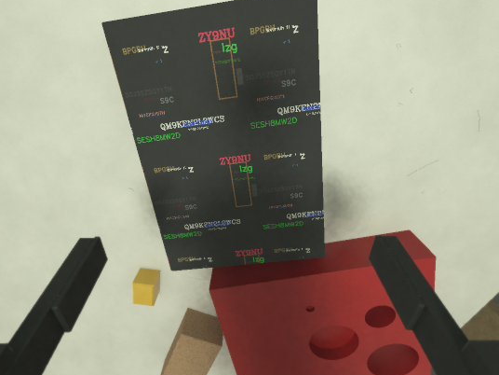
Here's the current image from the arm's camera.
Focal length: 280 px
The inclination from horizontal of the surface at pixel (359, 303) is 0 degrees.
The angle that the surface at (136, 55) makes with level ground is 0 degrees.
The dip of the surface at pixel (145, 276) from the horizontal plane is 90 degrees.
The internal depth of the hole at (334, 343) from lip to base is 0.5 inches.
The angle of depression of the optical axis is 66 degrees.
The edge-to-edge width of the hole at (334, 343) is 1.8 inches.
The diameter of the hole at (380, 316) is 1.0 inches.
